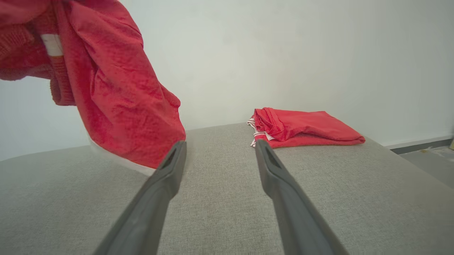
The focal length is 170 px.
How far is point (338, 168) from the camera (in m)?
0.28
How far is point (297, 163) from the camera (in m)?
0.30
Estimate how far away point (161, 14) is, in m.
0.50
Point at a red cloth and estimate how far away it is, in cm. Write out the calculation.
Location: (298, 128)
Endpoints: (255, 126), (359, 133)
Size in pixels = √((359 − 255)² + (133 − 126)²) = 104 px
Actual size ≈ 21.2 cm
Distance from the camera = focal length × actual size / size in pixels = 170 × 21.2 / 104 = 34.7 cm
